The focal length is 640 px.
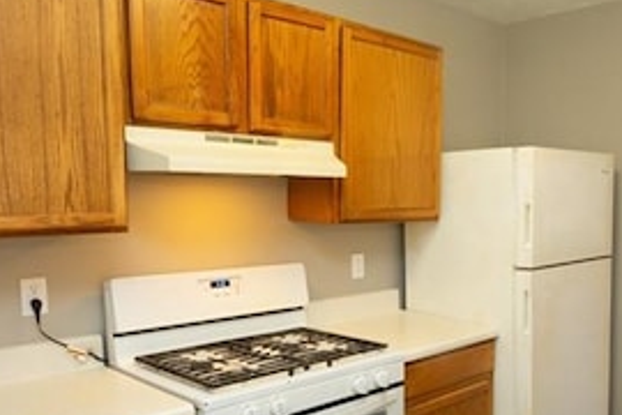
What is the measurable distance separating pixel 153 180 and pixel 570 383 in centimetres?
192

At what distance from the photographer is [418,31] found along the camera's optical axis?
3.19m

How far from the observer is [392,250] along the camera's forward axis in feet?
10.2

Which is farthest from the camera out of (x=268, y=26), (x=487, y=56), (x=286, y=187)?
(x=487, y=56)

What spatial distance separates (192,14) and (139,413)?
120cm

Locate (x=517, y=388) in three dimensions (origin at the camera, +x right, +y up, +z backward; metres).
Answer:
(0.88, -0.78, -2.57)

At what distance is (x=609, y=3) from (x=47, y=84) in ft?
8.31

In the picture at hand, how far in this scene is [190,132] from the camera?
86.2 inches

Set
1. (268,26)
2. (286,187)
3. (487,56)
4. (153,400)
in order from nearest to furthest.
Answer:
(153,400)
(268,26)
(286,187)
(487,56)

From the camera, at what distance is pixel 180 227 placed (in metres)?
2.47

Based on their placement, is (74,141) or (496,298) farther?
(496,298)

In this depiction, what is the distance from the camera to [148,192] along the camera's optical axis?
7.89ft

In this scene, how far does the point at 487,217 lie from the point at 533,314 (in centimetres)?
46

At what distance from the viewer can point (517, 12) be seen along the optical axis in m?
3.36

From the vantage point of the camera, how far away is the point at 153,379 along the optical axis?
2.06 metres

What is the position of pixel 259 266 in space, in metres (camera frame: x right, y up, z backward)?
(-0.18, -0.25, -2.66)

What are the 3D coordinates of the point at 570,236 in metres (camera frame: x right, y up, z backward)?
(1.14, -0.12, -2.66)

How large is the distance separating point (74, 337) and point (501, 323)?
1.59 meters

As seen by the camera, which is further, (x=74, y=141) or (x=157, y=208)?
(x=157, y=208)

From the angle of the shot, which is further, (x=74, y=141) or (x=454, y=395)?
(x=454, y=395)

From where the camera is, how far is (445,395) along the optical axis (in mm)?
2441

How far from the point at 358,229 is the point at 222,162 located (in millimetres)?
1014

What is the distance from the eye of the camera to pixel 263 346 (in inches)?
94.2
